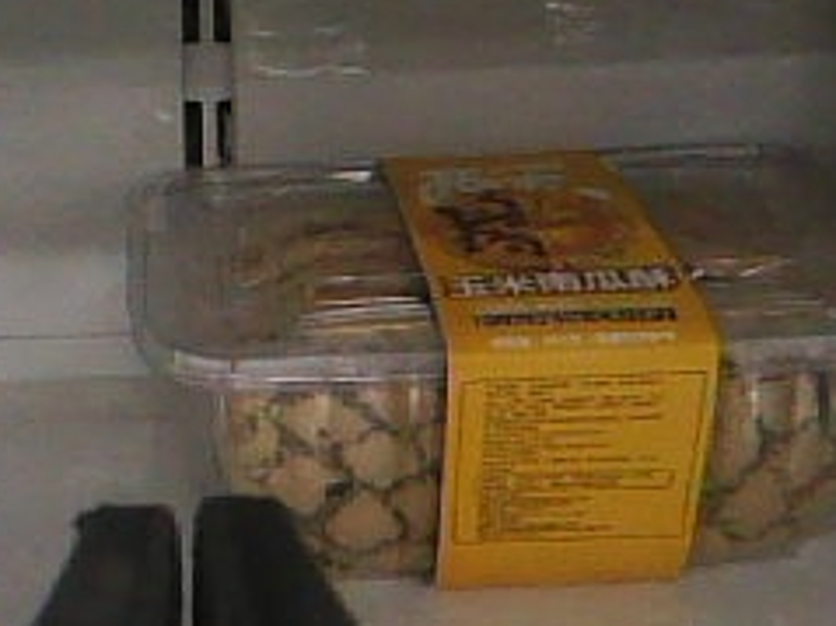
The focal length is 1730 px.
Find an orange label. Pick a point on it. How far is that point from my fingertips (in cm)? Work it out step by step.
Where the fingertips would meet: at (181, 625), depth ≈ 12.0 cm
Orange label: at (575, 323), depth ≈ 46.6 cm
Forward = object depth − fingertip depth = 46.6 − 12.0 = 34.6 cm
Right of the fingertips ≈ 10.6 cm
Down from the fingertips ≈ 0.5 cm
Total distance = √(forward² + right² + down²) = √(34.6² + 10.6² + 0.5²) = 36.2 cm
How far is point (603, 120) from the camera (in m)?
0.611
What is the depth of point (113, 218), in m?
0.632
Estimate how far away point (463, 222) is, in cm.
53.1
